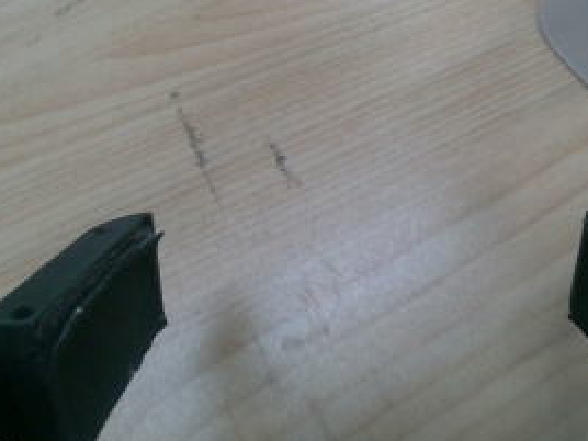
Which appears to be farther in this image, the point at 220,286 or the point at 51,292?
the point at 220,286

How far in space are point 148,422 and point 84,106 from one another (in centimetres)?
9.8

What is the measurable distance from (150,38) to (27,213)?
0.226 ft

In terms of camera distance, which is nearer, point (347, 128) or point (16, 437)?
point (16, 437)

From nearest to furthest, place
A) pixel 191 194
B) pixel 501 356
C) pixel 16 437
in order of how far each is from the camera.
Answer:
pixel 16 437
pixel 501 356
pixel 191 194

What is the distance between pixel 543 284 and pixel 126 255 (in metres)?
0.102

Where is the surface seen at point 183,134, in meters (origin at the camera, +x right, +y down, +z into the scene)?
(-0.034, -0.026, 0.147)

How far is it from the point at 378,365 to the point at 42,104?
131 mm

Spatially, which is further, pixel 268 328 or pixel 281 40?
pixel 281 40

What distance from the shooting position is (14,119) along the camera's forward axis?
155 mm

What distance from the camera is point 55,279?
0.071 m

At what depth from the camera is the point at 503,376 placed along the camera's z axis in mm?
116

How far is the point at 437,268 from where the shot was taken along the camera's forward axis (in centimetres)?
12.6

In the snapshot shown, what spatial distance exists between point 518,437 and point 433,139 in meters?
0.081

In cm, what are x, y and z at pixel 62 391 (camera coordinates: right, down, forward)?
(-3.1, 2.3, 6.5)

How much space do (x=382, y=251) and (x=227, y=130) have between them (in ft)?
0.195

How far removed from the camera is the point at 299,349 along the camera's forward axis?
12.3 cm

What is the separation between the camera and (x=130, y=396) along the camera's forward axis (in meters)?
0.123

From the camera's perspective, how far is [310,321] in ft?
0.409

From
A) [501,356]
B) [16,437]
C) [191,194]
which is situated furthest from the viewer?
[191,194]

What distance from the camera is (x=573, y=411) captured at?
0.112 metres

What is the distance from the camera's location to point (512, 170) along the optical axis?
0.435 feet

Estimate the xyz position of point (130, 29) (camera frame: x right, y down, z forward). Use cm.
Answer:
(-5.6, -6.5, 16.3)
